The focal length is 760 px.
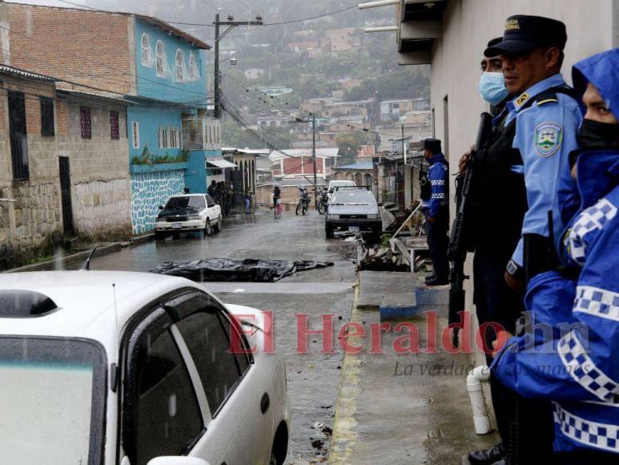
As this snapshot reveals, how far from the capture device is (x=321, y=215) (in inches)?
1610

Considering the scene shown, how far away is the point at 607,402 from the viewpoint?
2129 mm

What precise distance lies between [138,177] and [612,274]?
32.1 meters

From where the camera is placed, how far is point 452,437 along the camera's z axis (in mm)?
5035

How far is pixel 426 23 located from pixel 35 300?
935 centimetres

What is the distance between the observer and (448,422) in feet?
17.6

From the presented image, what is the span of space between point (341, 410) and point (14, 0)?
143ft

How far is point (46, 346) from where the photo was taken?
260 cm

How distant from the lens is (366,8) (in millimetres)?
14133

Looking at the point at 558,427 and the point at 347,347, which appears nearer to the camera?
the point at 558,427

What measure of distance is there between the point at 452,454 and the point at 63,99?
74.9 ft

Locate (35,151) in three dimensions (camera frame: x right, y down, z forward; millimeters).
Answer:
(-8035, -2385, 22344)

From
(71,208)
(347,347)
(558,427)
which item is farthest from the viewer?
(71,208)

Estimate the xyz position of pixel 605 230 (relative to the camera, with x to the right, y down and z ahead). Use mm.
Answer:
(792, -5, 2035)

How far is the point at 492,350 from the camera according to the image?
12.1 ft

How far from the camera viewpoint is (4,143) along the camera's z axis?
2038cm

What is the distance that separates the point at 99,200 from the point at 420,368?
23.2m

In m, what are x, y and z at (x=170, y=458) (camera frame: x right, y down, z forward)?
(-0.43, 0.71, 2.39)

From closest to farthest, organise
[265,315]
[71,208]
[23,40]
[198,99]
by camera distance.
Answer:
1. [265,315]
2. [71,208]
3. [23,40]
4. [198,99]

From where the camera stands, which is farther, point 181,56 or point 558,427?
point 181,56

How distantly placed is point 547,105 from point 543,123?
9 cm

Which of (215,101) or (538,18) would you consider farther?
(215,101)

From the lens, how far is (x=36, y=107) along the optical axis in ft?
73.8
